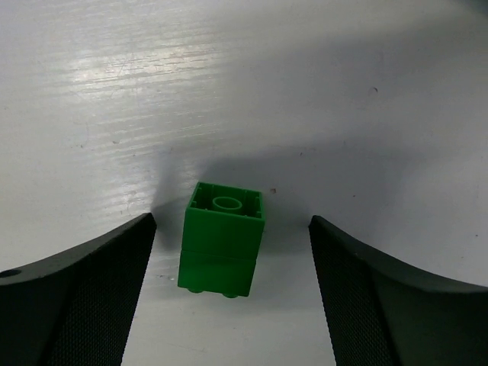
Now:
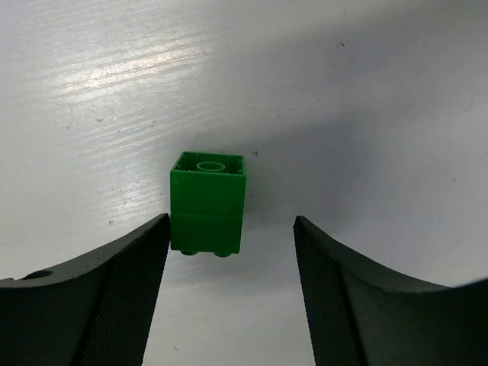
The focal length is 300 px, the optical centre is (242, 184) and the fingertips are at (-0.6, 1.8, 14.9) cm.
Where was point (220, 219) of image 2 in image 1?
[231, 261]
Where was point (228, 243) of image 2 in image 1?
[238, 285]
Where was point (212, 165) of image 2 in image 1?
[228, 201]
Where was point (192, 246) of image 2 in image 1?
[200, 285]
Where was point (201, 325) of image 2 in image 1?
[198, 356]
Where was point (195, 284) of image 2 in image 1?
[196, 314]
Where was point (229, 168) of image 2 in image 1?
[246, 207]
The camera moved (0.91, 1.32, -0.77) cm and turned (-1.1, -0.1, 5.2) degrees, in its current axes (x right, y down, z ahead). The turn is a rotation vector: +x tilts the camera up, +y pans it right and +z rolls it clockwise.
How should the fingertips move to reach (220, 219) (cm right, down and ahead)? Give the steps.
In image 1: (231, 261)
Lens distortion: small
Without the rotation = (231, 261) rotated by (1.1, 0.1, -5.2) degrees = (238, 256)
Shift in y = 256 - 219 = 37 px
Pixels from centre = 256 - 184 = 72 px
Depth = (focal length · move down - pixels from centre · move ahead) / shift = (300 · 1.32 - 72 · (-0.77)) / 37 = (396 - (-55.44)) / 37 = 451.44 / 37 = 12.2 cm
Right of the camera = (x - centre x) · depth / focal length = (220 - 242) · 12.2 / 300 = -0.9 cm
Down from the camera = (y - centre y) · depth / focal length = (219 - 184) · 12.2 / 300 = 1.4 cm
Offset = (right, down, depth) - fingertips = (-0.9, 1.4, 12.2) - (-0.6, 1.8, 14.9) = (-0.3, -0.4, -2.7) cm
Is that point where the fingertips would close? no
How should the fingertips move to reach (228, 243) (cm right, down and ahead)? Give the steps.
In image 1: (238, 285)
Lens distortion: small
Without the rotation = (238, 285) rotated by (1.1, 0.1, -5.2) degrees = (247, 279)
Shift in y = 279 - 243 = 36 px
Pixels from centre = 279 - 184 = 95 px
Depth = (focal length · move down - pixels from centre · move ahead) / shift = (300 · 1.32 - 95 · (-0.77)) / 36 = (396 - (-73.15)) / 36 = 469.15 / 36 = 13.0 cm
Right of the camera = (x - centre x) · depth / focal length = (228 - 242) · 13.0 / 300 = -0.6 cm
Down from the camera = (y - centre y) · depth / focal length = (243 - 184) · 13.0 / 300 = 2.6 cm
Offset = (right, down, depth) - fingertips = (-0.6, 2.6, 13.0) - (-0.6, 1.8, 14.9) = (0.0, 0.8, -1.9) cm
Is that point where the fingertips would close? yes
